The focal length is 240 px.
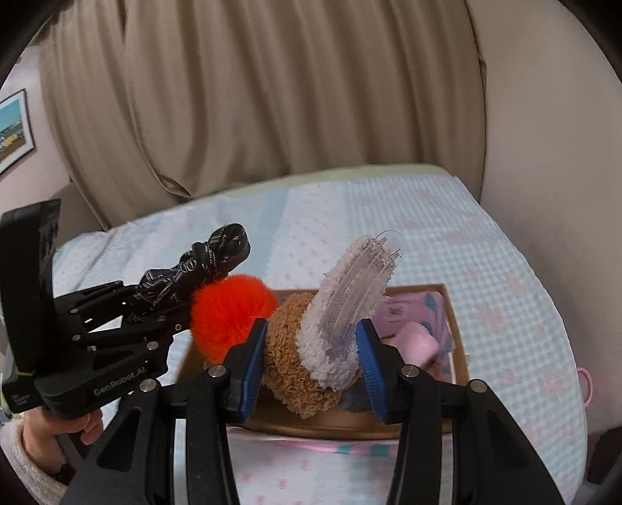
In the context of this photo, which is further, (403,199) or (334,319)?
(403,199)

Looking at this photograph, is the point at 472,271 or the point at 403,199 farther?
the point at 403,199

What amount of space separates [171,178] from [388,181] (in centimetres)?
85.7

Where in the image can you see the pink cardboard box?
(455,330)

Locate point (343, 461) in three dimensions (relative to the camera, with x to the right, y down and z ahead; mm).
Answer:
(38, 230, 210)

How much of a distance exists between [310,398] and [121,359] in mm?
102

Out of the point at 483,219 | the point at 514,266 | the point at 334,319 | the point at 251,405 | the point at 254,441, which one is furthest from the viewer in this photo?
the point at 483,219

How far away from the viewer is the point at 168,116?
26.44 inches

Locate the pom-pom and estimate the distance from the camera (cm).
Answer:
(229,315), 14.2 cm

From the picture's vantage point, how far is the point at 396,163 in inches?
33.36

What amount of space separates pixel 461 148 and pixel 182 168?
109.5cm

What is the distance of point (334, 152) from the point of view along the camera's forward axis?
84.4 cm

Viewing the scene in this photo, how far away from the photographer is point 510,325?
0.888ft

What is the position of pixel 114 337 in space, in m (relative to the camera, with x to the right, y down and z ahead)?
(-0.110, 0.040, 0.095)

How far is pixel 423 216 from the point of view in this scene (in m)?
0.511

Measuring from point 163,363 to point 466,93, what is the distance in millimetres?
983

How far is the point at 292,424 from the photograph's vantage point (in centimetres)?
18.2

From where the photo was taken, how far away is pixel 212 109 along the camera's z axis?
71.3cm

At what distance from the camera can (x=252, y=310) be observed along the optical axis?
0.148 m
